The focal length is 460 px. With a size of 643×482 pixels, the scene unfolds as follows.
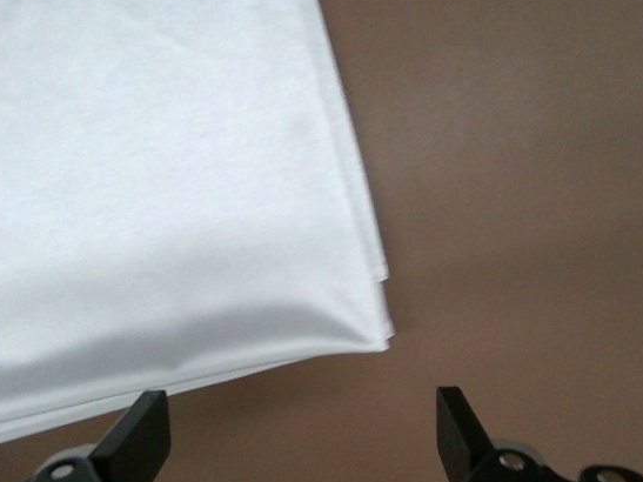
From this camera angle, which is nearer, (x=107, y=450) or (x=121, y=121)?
(x=107, y=450)

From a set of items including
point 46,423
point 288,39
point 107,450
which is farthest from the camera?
point 46,423

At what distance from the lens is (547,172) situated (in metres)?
0.291

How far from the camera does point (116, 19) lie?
27.9 cm

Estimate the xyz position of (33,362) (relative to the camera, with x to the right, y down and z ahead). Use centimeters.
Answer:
(-18.2, 7.7, 29.3)

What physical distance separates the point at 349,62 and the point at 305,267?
13.2cm

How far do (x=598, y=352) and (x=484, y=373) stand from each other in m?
0.079

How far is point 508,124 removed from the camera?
0.288 metres

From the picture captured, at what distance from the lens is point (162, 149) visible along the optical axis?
0.935ft

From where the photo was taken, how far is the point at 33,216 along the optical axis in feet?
0.951

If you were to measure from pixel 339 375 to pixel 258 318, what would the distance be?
6.7cm

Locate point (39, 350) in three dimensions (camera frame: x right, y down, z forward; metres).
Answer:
(-0.179, 0.070, 0.293)

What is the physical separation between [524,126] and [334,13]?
14.2cm

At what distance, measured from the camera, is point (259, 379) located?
30.3cm

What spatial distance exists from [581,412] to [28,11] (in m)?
0.441

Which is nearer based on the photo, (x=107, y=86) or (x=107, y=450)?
(x=107, y=450)

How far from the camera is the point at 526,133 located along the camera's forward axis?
0.947 ft

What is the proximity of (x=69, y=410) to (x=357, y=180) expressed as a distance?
0.235 metres

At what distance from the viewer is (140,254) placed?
289 mm

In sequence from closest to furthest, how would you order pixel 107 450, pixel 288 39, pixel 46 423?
pixel 107 450 < pixel 288 39 < pixel 46 423

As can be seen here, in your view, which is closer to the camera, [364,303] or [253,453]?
[364,303]

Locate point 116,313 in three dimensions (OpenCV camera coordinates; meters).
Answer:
(-0.129, 0.046, 0.291)

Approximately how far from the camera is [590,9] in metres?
0.282
